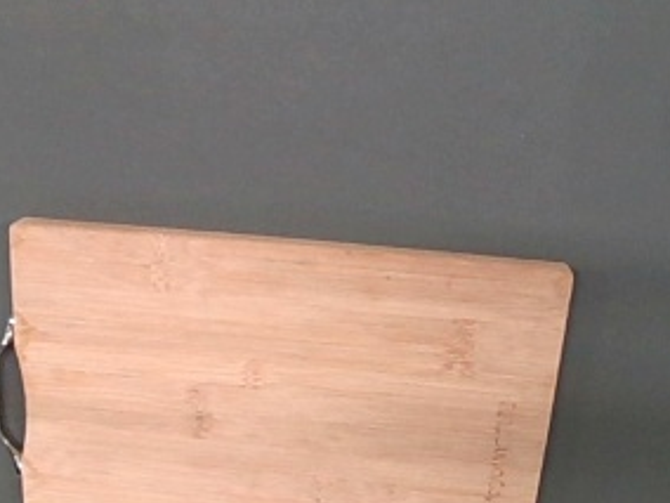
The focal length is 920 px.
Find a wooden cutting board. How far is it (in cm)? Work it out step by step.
Position in the image: (263, 412)
Edges: (24, 392), (543, 441)
Size in the image = √((543 - 24)² + (441 - 392)²) = 521 px
Physical size ≈ 32.5 cm
Distance = focal length × physical size / size in the image = 920 × 32.5 / 521 = 57.4 cm
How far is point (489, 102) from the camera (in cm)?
50.4
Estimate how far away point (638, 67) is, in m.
0.49
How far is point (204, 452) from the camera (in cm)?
58.2
